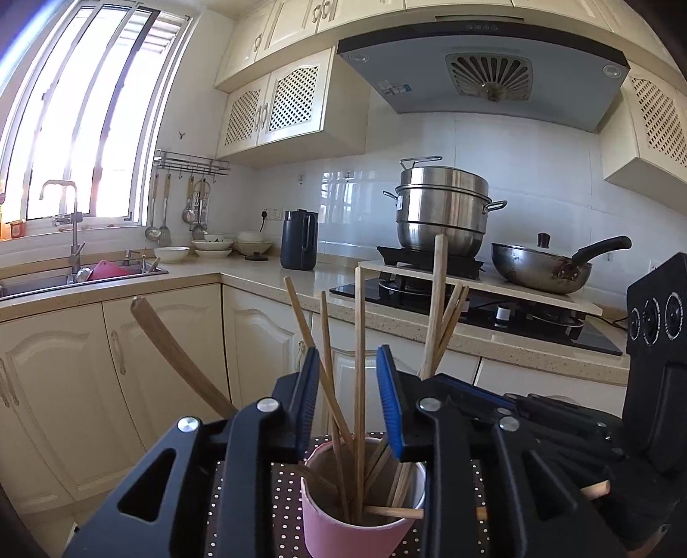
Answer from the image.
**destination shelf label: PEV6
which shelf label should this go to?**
shelf PEV6

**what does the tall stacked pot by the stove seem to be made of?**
it looks like it's made of shiny stainless steel.

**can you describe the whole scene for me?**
it's a kitchen with cream cabinets, a long counter, a sink under a barred window and cookware by the stove beneath a range hood. in front, dark gripper jaws with blue inner faces are around some wooden sticks standing in a container on a dotted surface.

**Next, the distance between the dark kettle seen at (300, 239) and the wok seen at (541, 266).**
Approximately 79.1 centimetres.

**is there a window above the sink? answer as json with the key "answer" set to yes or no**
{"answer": "yes"}

